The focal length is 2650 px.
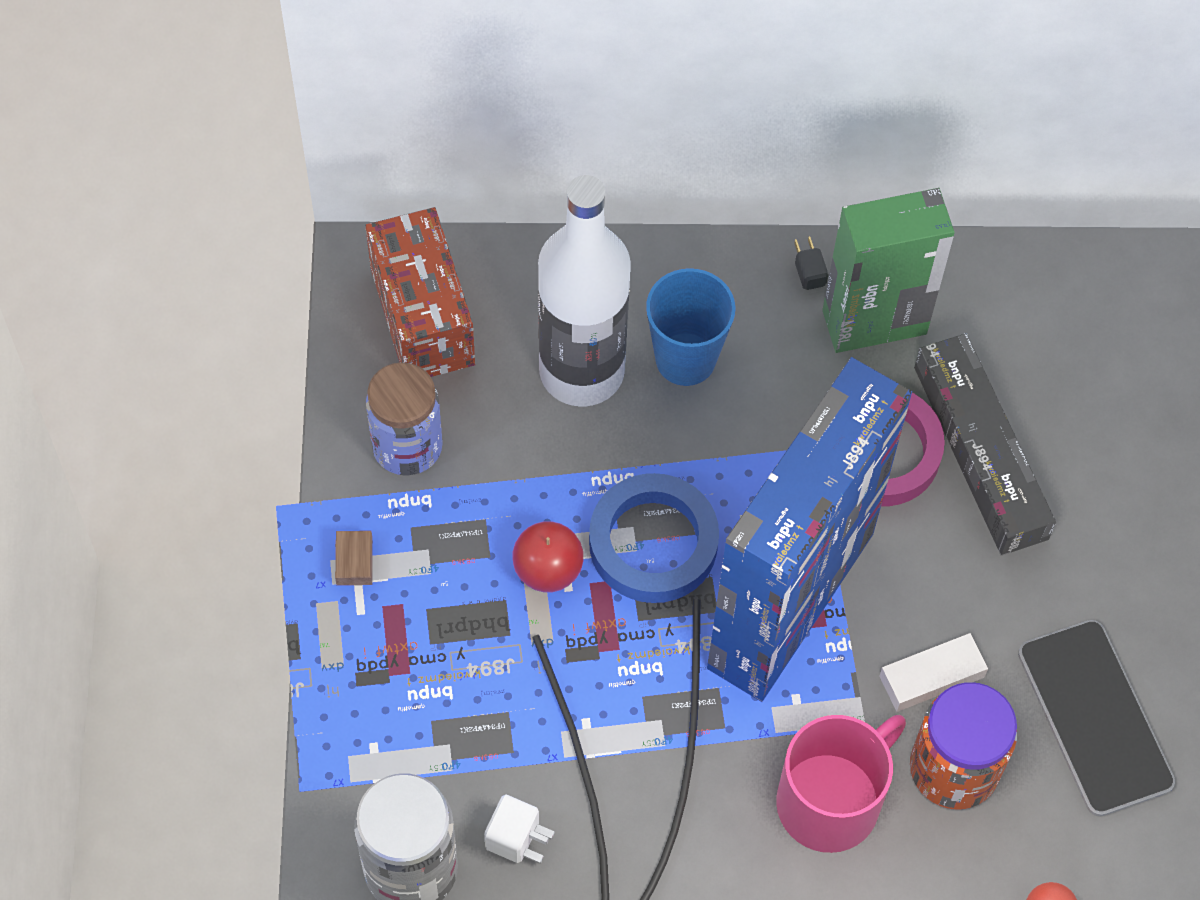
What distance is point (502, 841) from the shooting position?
6.936ft

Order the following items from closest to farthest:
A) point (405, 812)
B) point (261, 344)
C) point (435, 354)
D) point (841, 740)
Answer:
point (405, 812)
point (841, 740)
point (435, 354)
point (261, 344)

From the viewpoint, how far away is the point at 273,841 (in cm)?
299.9

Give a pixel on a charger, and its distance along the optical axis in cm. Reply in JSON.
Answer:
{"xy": [515, 830], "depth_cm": 211.6}

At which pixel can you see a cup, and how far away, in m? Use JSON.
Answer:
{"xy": [689, 324], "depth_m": 2.345}

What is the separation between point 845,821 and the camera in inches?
81.99

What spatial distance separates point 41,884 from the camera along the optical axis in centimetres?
280.0

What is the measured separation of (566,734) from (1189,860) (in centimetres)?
51.9

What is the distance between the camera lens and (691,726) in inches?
86.40

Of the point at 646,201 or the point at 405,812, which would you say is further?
the point at 646,201

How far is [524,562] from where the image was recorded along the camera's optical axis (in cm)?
221.3

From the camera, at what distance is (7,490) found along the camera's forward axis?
2.615 meters

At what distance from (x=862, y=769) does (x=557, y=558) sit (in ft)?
1.005

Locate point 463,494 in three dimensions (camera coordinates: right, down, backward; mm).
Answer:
(-118, 38, -2289)

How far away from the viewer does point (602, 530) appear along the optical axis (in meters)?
2.250

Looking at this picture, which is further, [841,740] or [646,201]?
[646,201]

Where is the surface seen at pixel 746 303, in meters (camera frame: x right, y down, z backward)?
(0.131, -0.131, -2.376)

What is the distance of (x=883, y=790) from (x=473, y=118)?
28.10 inches

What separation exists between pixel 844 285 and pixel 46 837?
1124mm
